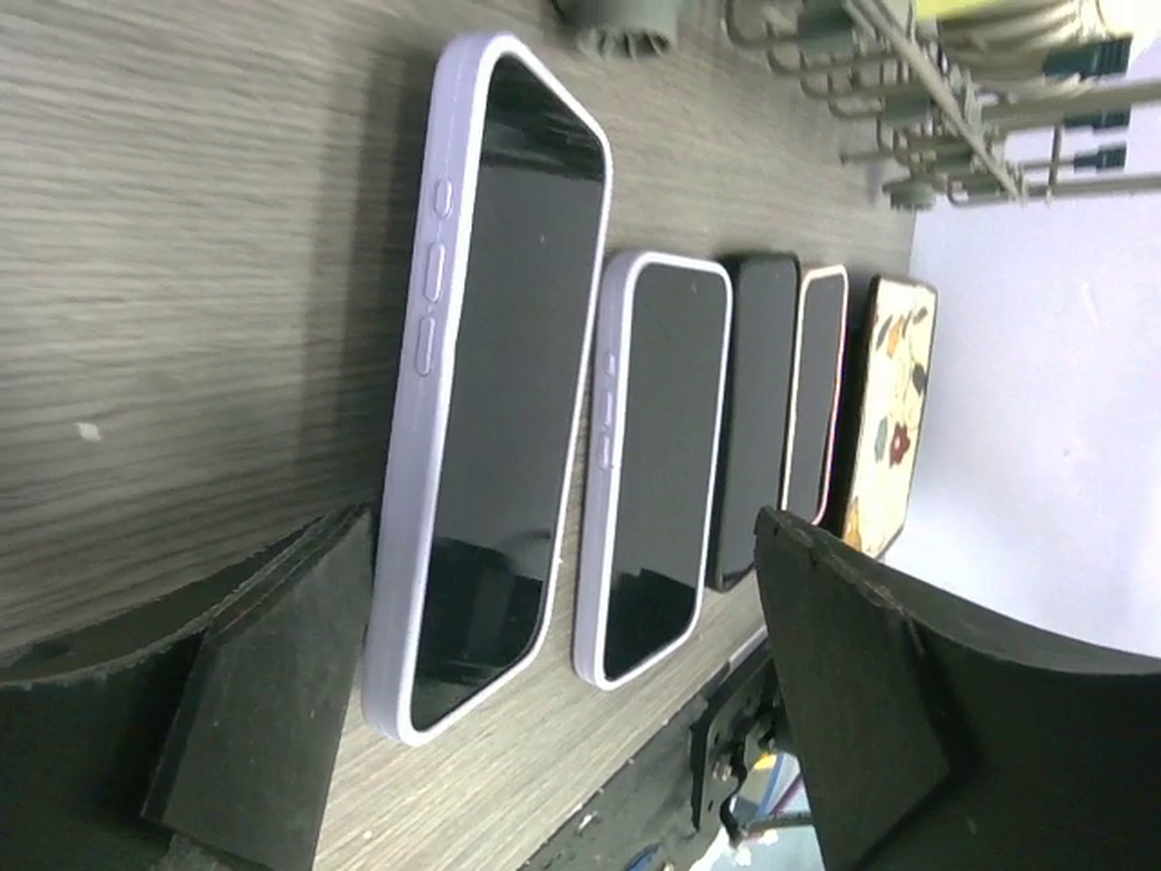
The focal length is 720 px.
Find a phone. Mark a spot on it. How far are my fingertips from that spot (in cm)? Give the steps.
Where the fingertips would meet: pixel (566, 526), depth: about 14.9 cm
Phone: pixel (517, 164), depth: about 15.8 cm
Ahead = object depth - fingertip depth = 15.8 - 14.9 = 0.9 cm
Right of the fingertips: about -1.1 cm
Down from the fingertips: about -7.9 cm
Distance = sqrt(ahead^2 + right^2 + down^2) = sqrt(0.9^2 + (-1.1)^2 + (-7.9)^2) = 8.0 cm
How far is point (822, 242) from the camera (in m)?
0.387
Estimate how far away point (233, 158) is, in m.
0.125
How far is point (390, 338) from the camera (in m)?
0.160
